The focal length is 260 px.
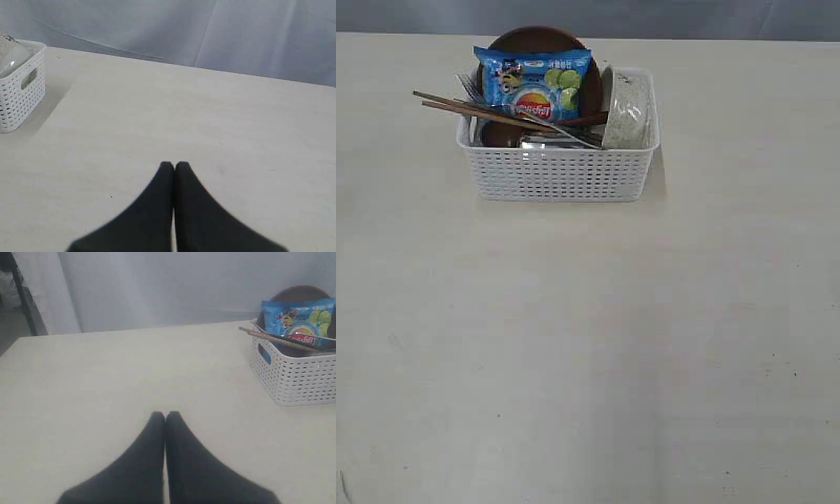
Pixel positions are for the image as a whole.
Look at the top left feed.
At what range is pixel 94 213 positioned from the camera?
292 millimetres

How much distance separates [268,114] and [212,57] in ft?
0.824

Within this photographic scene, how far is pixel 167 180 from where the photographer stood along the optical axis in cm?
9.6

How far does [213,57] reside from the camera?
27.68 inches

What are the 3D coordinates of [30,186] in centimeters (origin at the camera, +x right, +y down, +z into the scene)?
(-16.2, 8.3, 31.0)

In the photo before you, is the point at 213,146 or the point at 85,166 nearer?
the point at 85,166

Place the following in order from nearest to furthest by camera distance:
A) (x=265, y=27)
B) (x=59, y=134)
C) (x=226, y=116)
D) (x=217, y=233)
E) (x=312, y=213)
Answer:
(x=217, y=233) < (x=312, y=213) < (x=59, y=134) < (x=226, y=116) < (x=265, y=27)

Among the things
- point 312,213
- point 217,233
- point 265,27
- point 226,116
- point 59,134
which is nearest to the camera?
point 217,233

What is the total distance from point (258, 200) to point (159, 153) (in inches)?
5.84

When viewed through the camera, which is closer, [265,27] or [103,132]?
[103,132]

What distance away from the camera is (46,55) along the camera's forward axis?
1.967ft

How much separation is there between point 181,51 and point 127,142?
15.38 inches

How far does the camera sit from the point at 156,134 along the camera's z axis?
423 millimetres

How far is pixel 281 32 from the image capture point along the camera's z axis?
2.159ft

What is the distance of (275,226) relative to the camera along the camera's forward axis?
311mm

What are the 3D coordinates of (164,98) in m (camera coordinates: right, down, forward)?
(-0.006, -0.036, 0.520)

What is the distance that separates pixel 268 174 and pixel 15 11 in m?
0.711

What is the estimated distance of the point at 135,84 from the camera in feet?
1.810

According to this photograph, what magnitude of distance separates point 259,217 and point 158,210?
0.286 meters

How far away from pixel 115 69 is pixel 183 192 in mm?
538

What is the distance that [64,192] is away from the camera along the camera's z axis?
0.309m

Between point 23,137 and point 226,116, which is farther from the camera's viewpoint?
point 226,116

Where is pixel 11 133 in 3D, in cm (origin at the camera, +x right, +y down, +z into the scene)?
(-22.5, 2.4, 37.8)
